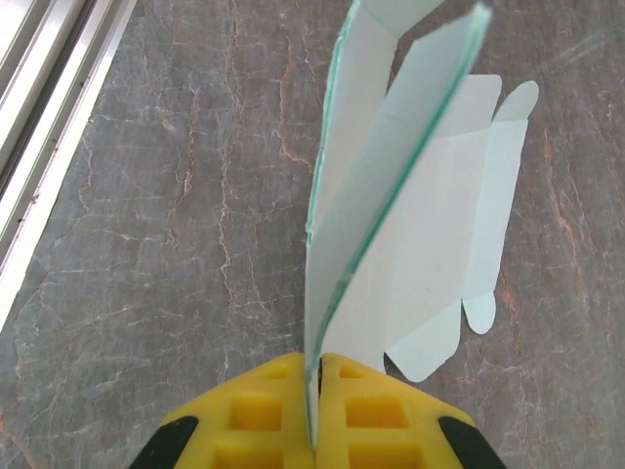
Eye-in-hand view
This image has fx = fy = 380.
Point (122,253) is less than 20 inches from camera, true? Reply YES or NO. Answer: YES.
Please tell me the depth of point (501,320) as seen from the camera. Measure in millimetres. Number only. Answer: 338
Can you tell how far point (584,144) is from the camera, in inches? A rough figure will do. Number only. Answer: 16
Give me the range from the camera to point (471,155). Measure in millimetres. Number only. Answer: 339
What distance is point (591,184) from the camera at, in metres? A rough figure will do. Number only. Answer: 0.41
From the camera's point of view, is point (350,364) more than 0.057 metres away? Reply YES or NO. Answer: YES.
